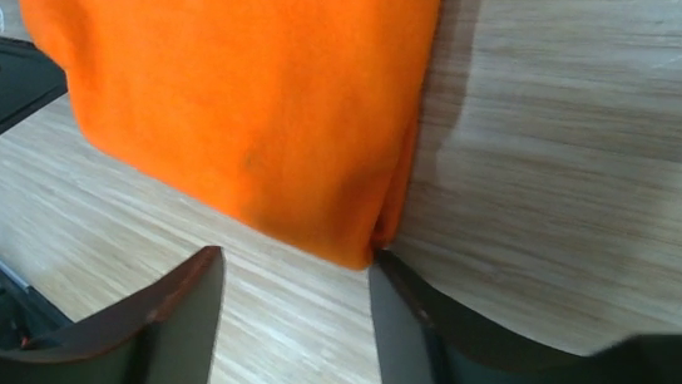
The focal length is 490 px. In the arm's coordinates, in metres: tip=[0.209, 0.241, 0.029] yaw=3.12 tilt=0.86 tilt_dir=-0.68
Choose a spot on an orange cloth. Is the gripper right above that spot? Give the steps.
Orange cloth: at (241, 44)
Spot straight below the gripper: (306, 257)
Offset right in the picture ≈ -0.027 m
Offset up in the picture ≈ 0.061 m
Picture right, in the arm's axes = (cos(yaw), sin(yaw)) = (cos(3.12), sin(3.12)) = (-1.000, 0.022)
Picture up, in the arm's axes = (-sin(yaw), cos(yaw)) = (-0.022, -1.000)
Move = offset right × picture right + offset up × picture up = -0.027 × (-1.000, 0.022) + 0.061 × (-0.022, -1.000) = (0.026, -0.062) m
Goal = tip + move = (0.209, 0.241) + (0.026, -0.062) = (0.235, 0.179) m
Length of the move = √(0.026² + (-0.062)²) = 0.067 m
Lined up (within 0.02 m)? 0.067 ≥ 0.02, so no
